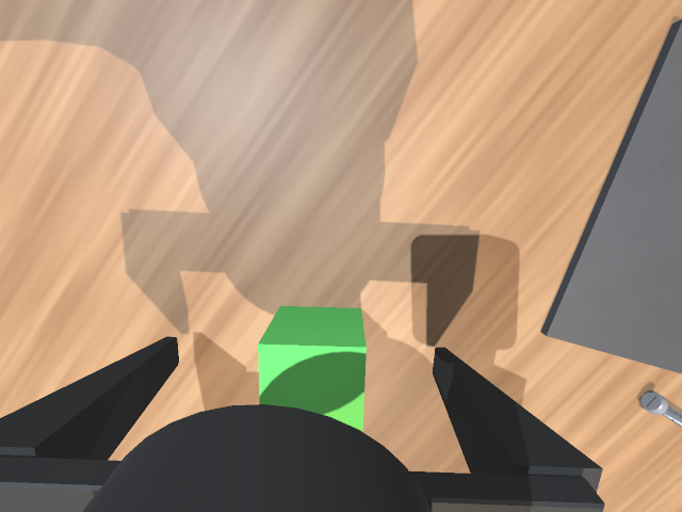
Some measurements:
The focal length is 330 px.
the bolt @ (x=660, y=406) depth estimate - 120 mm
Distance (the spot at pixel (x=647, y=264), the bolt @ (x=660, y=406)) - 53 mm
closer to camera (the spot at pixel (x=647, y=264) vs the block @ (x=314, y=362)) - the block @ (x=314, y=362)
